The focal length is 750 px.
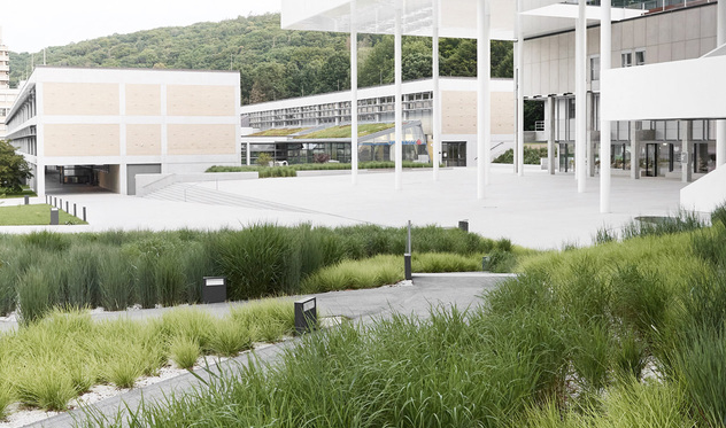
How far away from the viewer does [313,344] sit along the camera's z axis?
4436 mm

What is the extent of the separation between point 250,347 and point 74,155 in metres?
41.6

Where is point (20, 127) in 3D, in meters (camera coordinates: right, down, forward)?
(-31.10, -7.81, 66.41)

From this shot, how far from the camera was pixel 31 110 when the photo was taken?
54711 mm

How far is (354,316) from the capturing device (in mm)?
8425

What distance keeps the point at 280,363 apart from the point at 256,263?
6.29 meters

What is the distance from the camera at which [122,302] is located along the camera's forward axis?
388 inches

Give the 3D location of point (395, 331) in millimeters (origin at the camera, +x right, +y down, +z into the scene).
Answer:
(211, 769, 4948)

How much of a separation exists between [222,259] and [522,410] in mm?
7278

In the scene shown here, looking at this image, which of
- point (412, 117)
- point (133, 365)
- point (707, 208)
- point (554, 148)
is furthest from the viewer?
point (412, 117)

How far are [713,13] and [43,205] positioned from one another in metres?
32.6

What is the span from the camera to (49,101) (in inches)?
1708

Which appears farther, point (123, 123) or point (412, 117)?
point (412, 117)

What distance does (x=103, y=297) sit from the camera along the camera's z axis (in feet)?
32.4

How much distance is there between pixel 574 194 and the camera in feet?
89.7

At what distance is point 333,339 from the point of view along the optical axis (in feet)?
15.3

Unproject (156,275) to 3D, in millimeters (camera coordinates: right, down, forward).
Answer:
(-2759, 828, 9903)

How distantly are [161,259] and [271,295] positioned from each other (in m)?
1.63

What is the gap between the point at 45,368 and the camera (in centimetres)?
558

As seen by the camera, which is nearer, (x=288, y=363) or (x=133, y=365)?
(x=288, y=363)

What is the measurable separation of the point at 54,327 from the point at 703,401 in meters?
5.66

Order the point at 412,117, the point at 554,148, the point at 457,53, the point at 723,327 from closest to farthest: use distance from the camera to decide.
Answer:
the point at 723,327
the point at 554,148
the point at 412,117
the point at 457,53

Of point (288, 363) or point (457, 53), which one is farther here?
point (457, 53)
